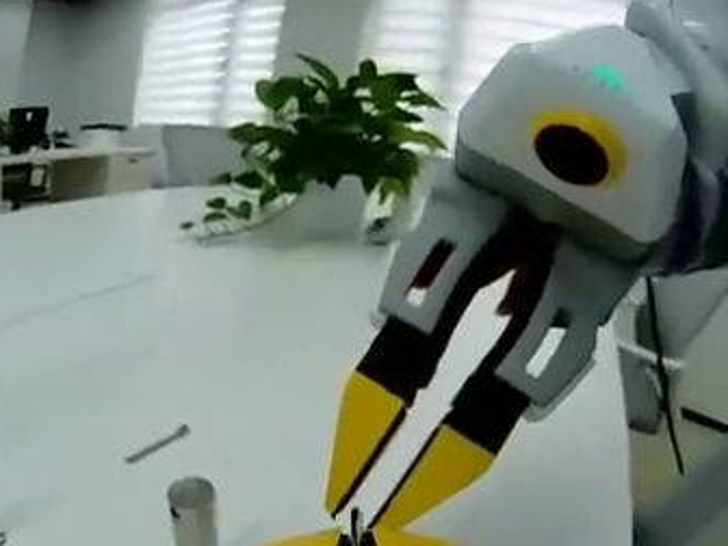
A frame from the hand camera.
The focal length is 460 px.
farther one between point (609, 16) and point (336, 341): Point (609, 16).
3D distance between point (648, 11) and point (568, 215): 0.079 m.
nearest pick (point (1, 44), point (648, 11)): Point (648, 11).
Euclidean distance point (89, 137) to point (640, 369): 3.744 m.
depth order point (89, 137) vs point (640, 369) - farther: Point (89, 137).
